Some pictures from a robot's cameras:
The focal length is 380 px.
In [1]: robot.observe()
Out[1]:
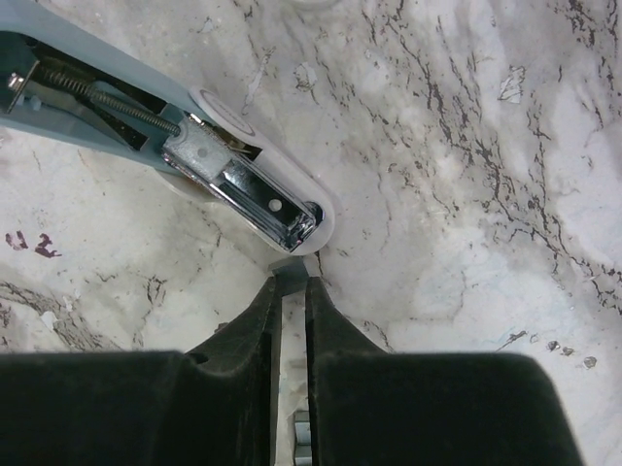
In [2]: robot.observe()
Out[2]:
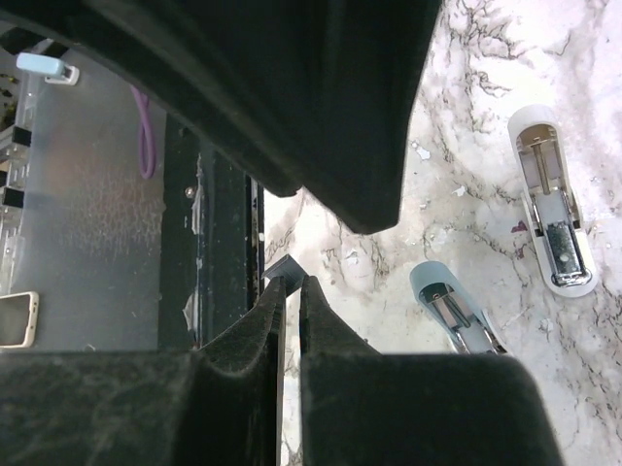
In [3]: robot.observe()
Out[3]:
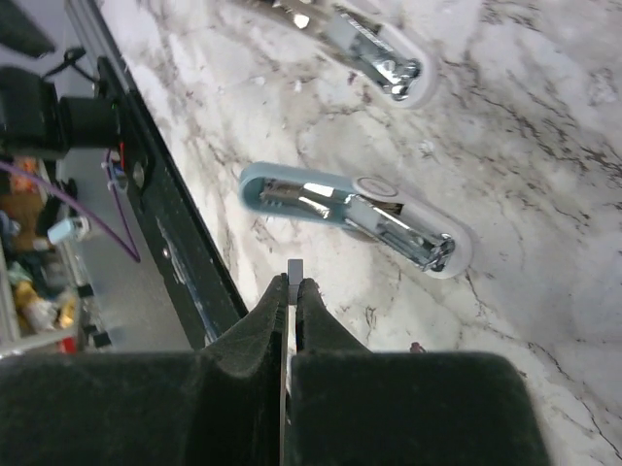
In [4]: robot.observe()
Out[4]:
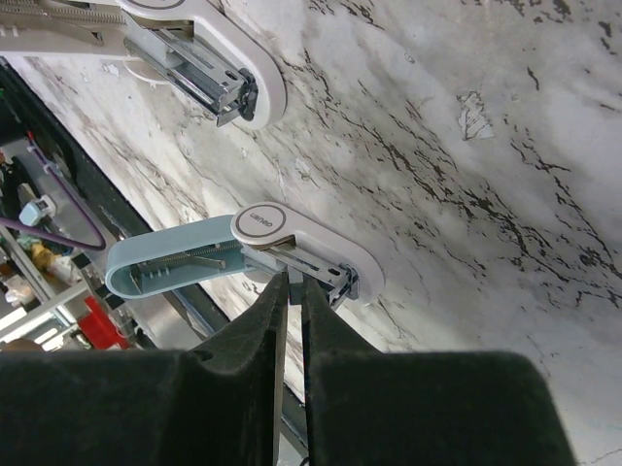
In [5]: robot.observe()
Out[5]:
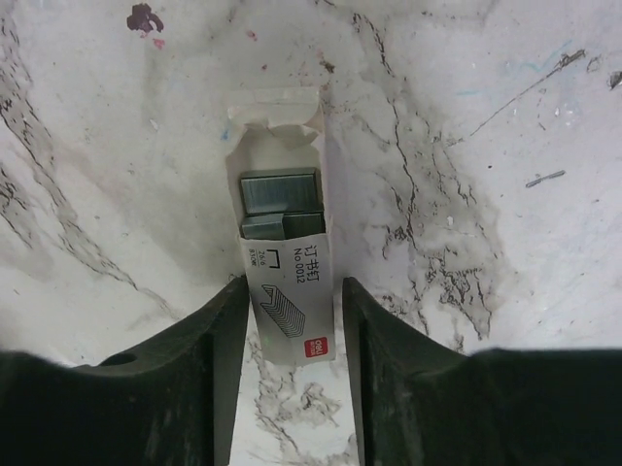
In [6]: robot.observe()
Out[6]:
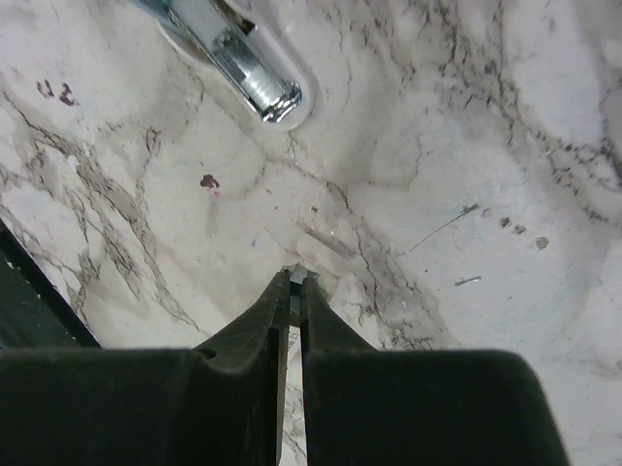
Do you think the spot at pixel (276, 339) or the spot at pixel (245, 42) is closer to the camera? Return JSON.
{"value": "spot at pixel (276, 339)"}
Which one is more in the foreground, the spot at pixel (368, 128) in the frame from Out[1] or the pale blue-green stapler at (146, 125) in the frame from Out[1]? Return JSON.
{"value": "pale blue-green stapler at (146, 125) in the frame from Out[1]"}
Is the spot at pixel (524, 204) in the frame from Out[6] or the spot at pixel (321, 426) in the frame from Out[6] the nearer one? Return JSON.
{"value": "spot at pixel (321, 426) in the frame from Out[6]"}
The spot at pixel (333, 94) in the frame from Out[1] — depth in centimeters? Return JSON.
{"value_cm": 12.9}
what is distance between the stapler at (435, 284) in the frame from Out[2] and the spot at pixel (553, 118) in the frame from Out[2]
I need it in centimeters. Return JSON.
{"value_cm": 10.1}
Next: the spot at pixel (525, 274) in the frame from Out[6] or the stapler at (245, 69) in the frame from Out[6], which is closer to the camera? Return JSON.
{"value": "stapler at (245, 69) in the frame from Out[6]"}
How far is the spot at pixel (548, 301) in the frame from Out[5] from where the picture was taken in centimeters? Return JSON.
{"value_cm": 15.5}
